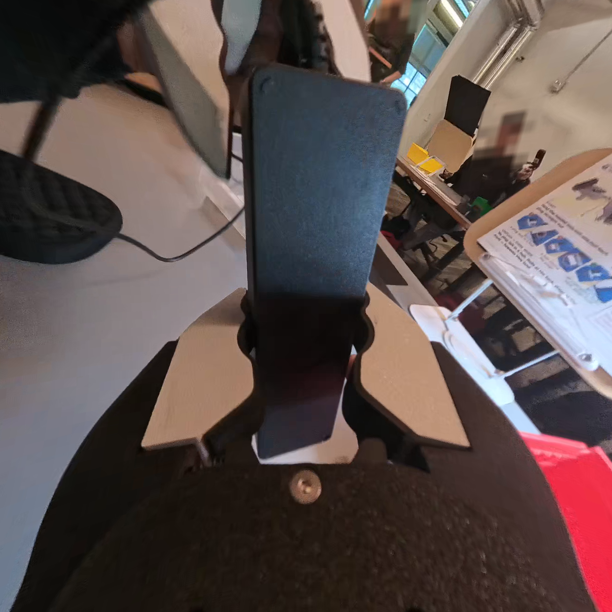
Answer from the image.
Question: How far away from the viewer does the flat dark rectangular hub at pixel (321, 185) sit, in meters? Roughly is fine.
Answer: approx. 0.08 meters

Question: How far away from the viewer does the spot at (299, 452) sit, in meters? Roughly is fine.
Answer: approx. 0.25 meters

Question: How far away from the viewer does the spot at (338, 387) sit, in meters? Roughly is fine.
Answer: approx. 0.12 meters

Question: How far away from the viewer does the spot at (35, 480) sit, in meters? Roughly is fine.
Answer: approx. 0.16 meters

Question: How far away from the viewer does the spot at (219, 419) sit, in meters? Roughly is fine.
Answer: approx. 0.07 meters

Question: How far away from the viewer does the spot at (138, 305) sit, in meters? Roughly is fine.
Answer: approx. 0.27 meters

